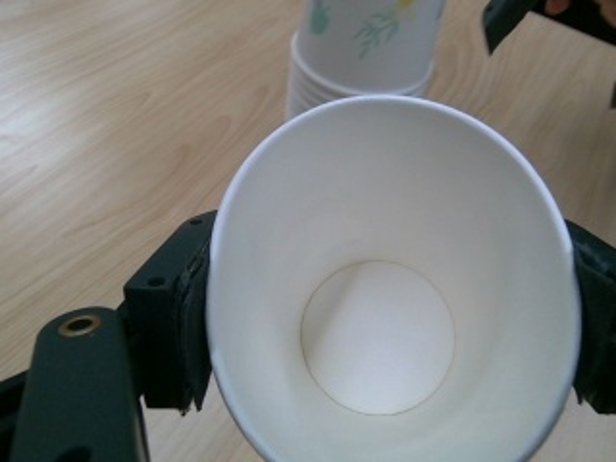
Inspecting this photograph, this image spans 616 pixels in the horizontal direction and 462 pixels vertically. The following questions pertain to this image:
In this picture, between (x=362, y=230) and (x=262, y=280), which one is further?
(x=362, y=230)

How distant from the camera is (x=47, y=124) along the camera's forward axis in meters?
0.301

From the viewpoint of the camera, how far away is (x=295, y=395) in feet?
0.309

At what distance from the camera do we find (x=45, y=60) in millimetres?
341

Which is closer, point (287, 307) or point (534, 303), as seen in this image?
point (534, 303)

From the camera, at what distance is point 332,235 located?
12.1 cm

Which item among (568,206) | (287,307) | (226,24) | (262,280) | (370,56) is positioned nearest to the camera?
(262,280)

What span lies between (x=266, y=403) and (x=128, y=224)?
0.685 ft

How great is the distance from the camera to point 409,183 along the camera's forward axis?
102mm

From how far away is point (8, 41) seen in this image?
0.351 m

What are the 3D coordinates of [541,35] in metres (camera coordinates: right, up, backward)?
(0.264, 0.221, -0.454)

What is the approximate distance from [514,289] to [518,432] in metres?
0.031

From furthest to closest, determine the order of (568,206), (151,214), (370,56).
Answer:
(568,206) → (151,214) → (370,56)

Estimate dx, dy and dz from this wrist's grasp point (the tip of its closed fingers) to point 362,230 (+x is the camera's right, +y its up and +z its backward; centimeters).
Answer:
(0.0, 0.8, -1.0)

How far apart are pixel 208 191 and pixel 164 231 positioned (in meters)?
0.040

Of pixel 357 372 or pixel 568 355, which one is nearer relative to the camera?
pixel 568 355

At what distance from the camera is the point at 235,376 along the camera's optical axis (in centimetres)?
7.6

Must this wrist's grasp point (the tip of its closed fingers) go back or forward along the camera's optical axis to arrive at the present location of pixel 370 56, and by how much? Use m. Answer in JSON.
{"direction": "forward", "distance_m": 0.068}

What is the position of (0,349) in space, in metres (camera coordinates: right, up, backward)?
(-0.149, -0.058, -0.211)

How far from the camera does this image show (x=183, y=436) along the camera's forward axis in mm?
195

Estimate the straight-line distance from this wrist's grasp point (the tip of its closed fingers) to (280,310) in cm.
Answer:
2.7

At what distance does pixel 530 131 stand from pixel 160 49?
327mm

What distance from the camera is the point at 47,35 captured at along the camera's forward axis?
361 mm

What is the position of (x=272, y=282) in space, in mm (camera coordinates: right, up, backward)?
(-9, -12, -103)

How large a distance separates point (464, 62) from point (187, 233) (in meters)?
0.400

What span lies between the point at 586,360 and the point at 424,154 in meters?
0.052

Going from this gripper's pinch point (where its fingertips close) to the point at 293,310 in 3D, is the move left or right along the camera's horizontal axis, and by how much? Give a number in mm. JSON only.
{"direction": "left", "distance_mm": 20}
